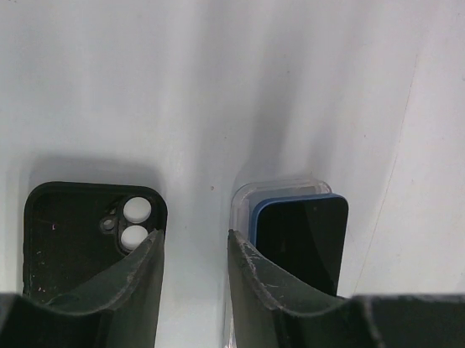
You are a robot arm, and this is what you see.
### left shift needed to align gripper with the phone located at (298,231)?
no

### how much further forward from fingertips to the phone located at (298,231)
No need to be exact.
About 4cm.

